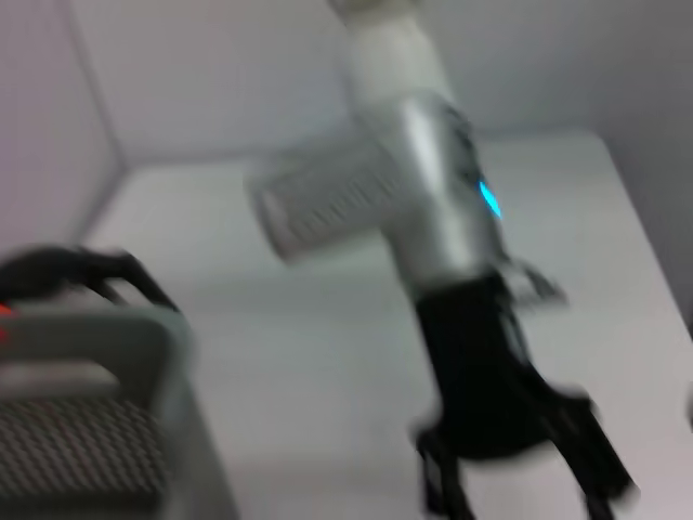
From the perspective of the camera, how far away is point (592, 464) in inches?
11.83

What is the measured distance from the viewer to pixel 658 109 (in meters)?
0.772

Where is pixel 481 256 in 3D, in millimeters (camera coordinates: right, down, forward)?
(69, -4, 319)

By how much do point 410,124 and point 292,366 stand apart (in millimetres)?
286

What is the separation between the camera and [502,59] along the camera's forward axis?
2.457 feet

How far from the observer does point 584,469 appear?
0.988ft

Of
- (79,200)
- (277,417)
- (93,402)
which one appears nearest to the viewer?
(93,402)

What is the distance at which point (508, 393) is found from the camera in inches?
11.98

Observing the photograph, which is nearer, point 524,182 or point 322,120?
point 524,182

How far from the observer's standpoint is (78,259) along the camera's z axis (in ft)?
1.679

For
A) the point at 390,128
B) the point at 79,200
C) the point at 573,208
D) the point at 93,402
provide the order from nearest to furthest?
the point at 390,128
the point at 93,402
the point at 573,208
the point at 79,200

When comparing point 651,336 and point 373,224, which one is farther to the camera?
point 651,336

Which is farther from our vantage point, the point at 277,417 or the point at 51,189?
the point at 51,189

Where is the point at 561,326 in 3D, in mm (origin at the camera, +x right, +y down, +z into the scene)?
(179, 50, 534)

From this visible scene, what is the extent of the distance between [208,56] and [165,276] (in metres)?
0.281

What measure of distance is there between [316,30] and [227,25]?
101mm

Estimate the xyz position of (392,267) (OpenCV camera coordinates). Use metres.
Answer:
(0.051, 0.003, 0.623)

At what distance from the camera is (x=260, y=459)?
18.77 inches

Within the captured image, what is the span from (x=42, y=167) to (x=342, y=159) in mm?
503

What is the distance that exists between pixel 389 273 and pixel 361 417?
16.6cm

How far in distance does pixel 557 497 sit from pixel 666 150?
1.784ft

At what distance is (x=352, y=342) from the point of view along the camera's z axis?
55.4 cm

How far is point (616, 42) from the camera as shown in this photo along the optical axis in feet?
2.386
